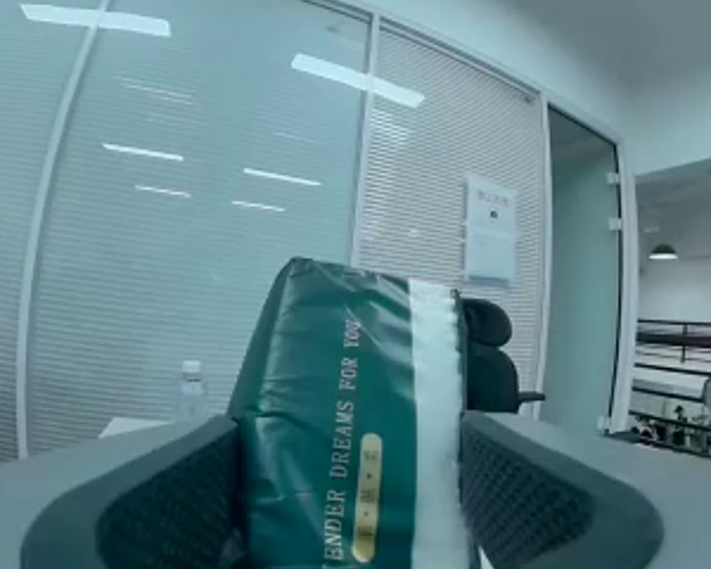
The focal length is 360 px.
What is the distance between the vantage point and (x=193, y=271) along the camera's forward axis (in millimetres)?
1118

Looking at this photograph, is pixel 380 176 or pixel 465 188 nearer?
pixel 380 176

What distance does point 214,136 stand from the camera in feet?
3.726

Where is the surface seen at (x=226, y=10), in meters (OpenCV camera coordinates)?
(-0.510, -1.078, 1.130)

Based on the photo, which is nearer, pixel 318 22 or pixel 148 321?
pixel 148 321

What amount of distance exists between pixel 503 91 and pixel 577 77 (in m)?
0.838

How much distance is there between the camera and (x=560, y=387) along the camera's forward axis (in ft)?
6.830

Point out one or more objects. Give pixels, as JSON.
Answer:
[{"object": "tissue pack", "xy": [351, 525]}]

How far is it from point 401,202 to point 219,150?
73.3 centimetres

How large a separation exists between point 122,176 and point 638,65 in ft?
11.557

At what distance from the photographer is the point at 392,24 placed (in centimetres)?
141.3

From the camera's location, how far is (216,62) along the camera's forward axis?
1126mm

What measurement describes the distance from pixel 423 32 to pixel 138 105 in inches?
51.54

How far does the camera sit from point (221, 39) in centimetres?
112.8

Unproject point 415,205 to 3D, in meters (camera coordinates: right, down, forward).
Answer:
(0.252, -0.328, 1.449)

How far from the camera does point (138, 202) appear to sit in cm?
104.5

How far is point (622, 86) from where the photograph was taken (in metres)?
2.211

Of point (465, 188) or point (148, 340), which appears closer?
point (148, 340)
